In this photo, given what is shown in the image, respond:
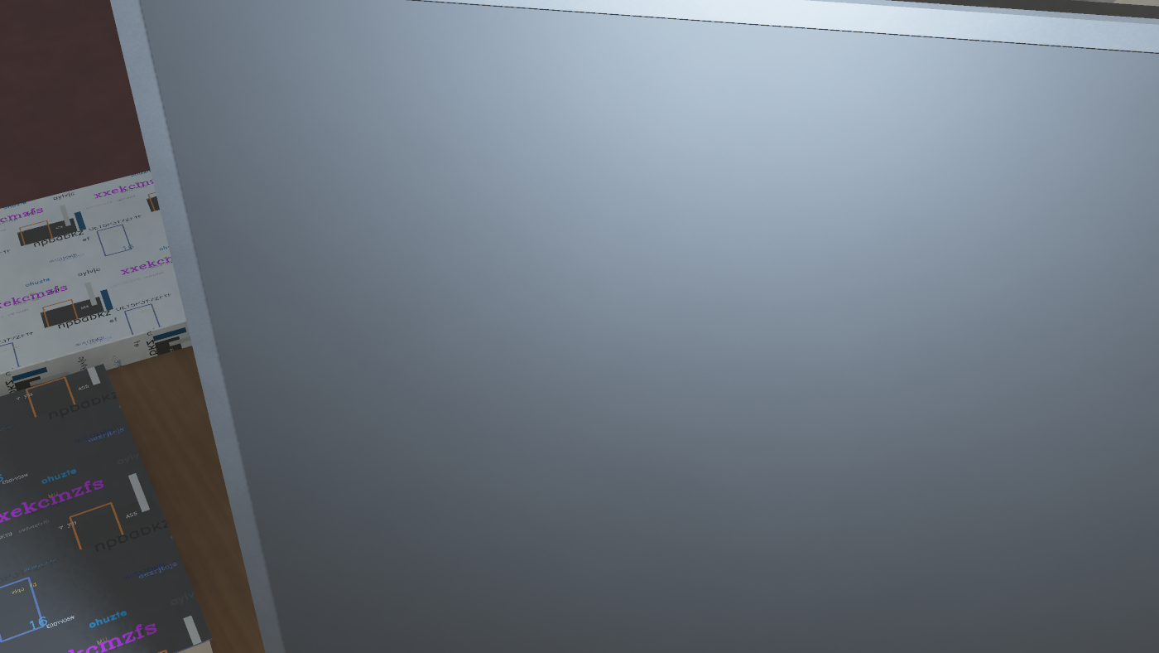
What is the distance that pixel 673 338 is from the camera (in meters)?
0.499

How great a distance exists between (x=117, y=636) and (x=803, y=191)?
0.517m

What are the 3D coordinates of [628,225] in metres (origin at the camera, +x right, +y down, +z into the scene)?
(0.014, -0.029, 0.472)

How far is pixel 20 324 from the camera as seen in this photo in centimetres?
101.8

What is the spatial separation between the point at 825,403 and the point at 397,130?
157 mm

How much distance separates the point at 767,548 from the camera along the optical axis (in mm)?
559

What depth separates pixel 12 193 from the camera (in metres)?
2.122

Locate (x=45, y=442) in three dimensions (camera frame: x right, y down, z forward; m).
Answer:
(-0.303, 0.066, 0.930)

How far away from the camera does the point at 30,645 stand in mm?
828

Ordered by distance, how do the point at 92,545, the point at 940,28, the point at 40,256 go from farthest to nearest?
the point at 40,256 > the point at 92,545 > the point at 940,28

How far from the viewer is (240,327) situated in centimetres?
52.4

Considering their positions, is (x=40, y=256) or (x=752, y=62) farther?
(x=40, y=256)

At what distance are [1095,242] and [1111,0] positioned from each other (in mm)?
105

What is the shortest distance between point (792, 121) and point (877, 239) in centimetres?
4.6

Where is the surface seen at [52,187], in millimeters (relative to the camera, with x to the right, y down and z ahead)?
(-684, -180, 2130)

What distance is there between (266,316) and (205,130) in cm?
7.2

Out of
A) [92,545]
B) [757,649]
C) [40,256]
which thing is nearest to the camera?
[757,649]

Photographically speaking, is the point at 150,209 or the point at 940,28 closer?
the point at 940,28

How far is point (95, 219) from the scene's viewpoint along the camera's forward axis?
109.3cm

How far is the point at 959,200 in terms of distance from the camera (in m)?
0.448

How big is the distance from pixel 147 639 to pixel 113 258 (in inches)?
12.61

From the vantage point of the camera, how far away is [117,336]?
1.009 m
